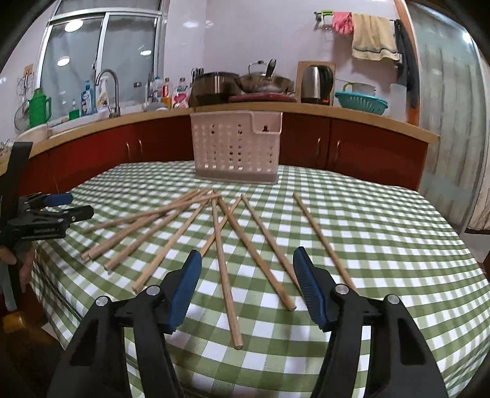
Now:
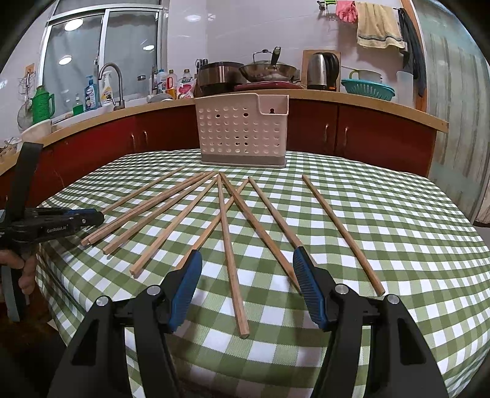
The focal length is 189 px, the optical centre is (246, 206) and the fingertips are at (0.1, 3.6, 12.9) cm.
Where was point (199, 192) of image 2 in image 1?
[194, 209]
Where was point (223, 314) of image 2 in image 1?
[219, 328]
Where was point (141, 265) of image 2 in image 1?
[142, 283]
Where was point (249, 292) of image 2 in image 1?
[242, 308]
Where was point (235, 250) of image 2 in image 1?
[229, 270]
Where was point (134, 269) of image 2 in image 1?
[136, 286]
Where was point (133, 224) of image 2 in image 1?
[132, 241]
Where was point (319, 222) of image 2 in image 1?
[308, 242]
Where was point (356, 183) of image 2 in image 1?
[345, 200]
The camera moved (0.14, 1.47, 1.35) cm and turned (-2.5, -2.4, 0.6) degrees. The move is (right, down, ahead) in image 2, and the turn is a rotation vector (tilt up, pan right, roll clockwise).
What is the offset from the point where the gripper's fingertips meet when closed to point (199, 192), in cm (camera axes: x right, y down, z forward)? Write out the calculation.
In image 1: (194, 209)
Lens distortion: small
Without the rotation = (194, 209) rotated by (2.5, 2.4, -0.6) degrees = (202, 201)
Parallax in y = 201 - 192 = 9 px, too small to triangulate
Depth by eye ≈ 28.0 cm
Right of the camera ≈ -7.1 cm
Down from the camera ≈ -2.2 cm
From the fingertips = (right, down, depth) - fingertips = (-7.1, -2.2, 28.0) - (0.1, 3.6, 12.9) = (-7.2, -5.8, 15.1) cm
Would closing now pinch that exact spot? no
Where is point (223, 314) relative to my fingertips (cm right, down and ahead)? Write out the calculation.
In image 1: (219, 328)
Lens distortion: too large to triangulate
Depth by eye ≈ 11.4 cm
Right of the camera ≈ -1.6 cm
Down from the camera ≈ 7.5 cm
From the fingertips = (right, down, depth) - fingertips = (-1.6, 7.5, 11.4) - (0.1, 3.6, 12.9) = (-1.7, 3.9, -1.5) cm
Would closing now pinch that exact spot? no
